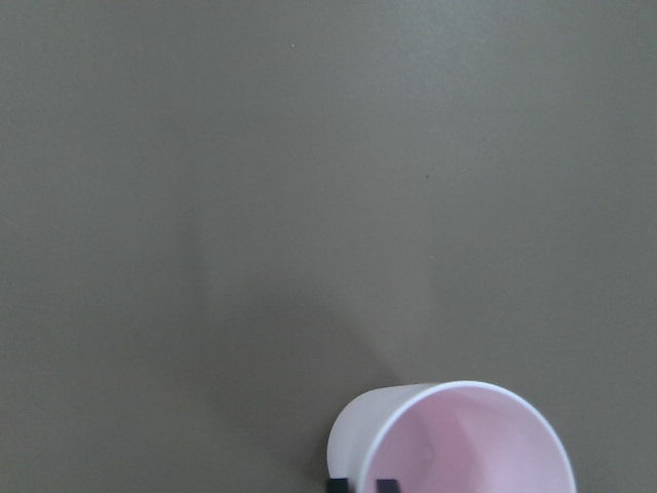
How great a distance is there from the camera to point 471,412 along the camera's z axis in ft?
0.690

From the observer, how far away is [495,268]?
10.08 inches

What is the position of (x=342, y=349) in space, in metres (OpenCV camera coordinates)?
(0.007, 0.050, 0.236)

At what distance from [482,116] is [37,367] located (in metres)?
0.261

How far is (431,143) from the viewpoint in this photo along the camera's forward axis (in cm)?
26.4

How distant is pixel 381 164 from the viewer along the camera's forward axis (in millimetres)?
257

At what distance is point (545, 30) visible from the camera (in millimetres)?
289

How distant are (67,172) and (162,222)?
0.052m

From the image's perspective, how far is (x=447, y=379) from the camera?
0.241 m

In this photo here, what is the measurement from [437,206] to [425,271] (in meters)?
0.036

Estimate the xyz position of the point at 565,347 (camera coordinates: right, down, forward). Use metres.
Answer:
(0.125, 0.052, 0.253)

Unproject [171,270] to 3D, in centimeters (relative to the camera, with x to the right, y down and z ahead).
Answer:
(-7.6, 1.0, 23.2)

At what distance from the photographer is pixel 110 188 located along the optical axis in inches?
9.24

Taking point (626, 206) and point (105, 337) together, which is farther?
point (626, 206)

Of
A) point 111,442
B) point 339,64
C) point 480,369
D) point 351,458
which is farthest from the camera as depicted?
point 339,64

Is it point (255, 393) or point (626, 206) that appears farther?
point (626, 206)

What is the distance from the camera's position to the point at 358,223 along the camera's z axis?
0.819 ft

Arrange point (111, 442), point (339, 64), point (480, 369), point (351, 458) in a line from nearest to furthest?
point (351, 458), point (111, 442), point (480, 369), point (339, 64)

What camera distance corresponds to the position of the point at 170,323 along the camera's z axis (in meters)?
0.227

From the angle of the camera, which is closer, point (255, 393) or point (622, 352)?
point (255, 393)

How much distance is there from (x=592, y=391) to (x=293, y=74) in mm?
233

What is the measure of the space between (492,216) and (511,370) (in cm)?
8.2

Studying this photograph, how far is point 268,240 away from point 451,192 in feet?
0.337
